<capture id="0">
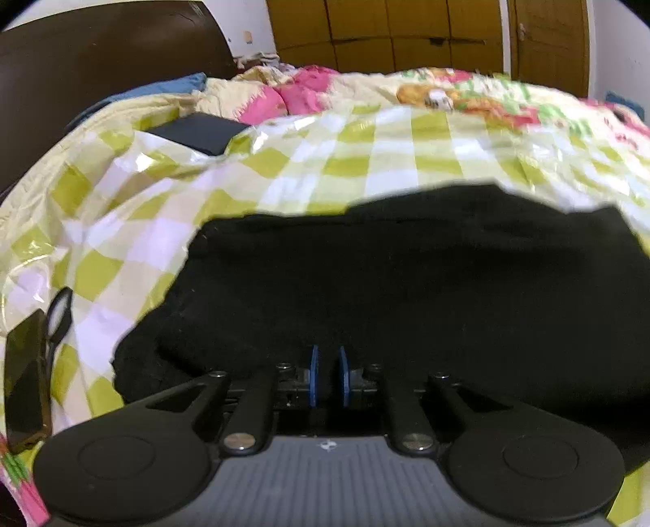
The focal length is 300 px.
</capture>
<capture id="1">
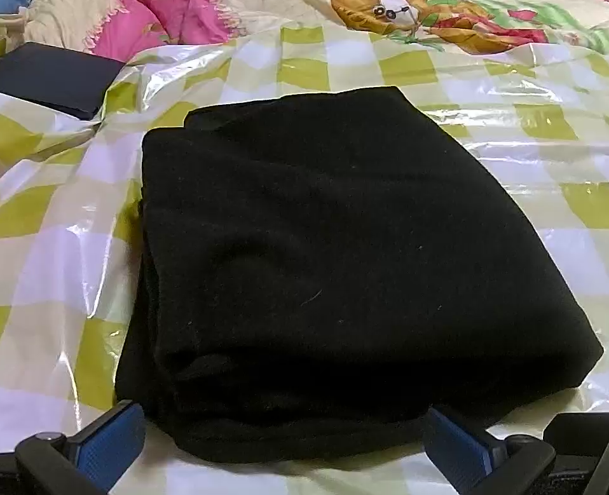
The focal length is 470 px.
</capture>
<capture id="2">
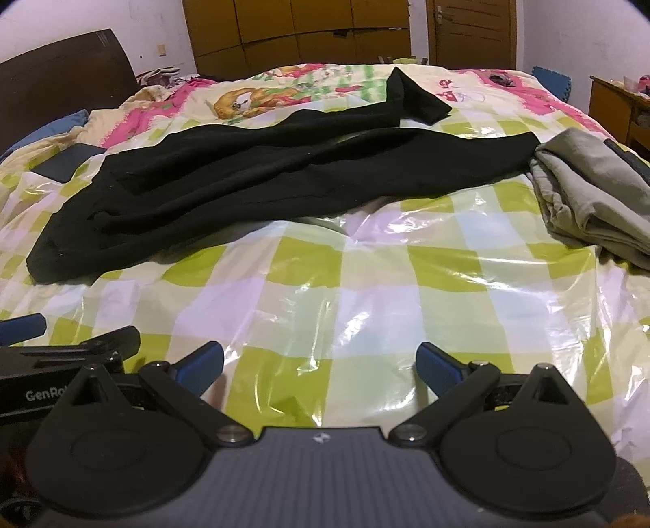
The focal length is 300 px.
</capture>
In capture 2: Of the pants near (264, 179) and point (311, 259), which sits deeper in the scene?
the pants near (264, 179)

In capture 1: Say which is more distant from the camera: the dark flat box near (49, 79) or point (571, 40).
point (571, 40)

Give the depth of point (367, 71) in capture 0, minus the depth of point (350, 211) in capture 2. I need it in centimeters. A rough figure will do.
147 centimetres

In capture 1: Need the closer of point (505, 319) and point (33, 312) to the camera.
point (505, 319)

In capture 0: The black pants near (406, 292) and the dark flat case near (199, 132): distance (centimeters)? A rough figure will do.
about 51 centimetres

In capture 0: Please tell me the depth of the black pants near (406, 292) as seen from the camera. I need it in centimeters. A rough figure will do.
about 17 centimetres

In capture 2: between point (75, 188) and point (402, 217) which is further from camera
point (75, 188)

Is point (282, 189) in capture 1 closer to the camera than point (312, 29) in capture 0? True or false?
true

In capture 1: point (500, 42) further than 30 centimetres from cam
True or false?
true

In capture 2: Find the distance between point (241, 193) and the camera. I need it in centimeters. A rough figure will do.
about 33 centimetres

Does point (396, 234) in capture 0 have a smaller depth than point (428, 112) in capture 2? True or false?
true

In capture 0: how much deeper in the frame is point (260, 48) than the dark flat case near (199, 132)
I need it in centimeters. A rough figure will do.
about 106 centimetres

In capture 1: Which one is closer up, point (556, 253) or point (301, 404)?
point (301, 404)

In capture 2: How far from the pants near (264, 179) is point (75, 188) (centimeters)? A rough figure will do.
about 47 centimetres

